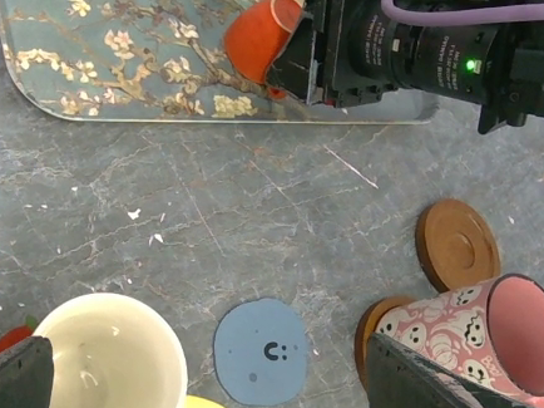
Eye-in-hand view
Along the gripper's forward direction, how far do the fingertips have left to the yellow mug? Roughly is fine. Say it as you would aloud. Seven centimetres
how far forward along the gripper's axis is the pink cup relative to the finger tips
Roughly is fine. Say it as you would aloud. Twelve centimetres
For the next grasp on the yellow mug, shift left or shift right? Left
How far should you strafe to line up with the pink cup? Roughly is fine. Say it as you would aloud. Eighteen centimetres to the right
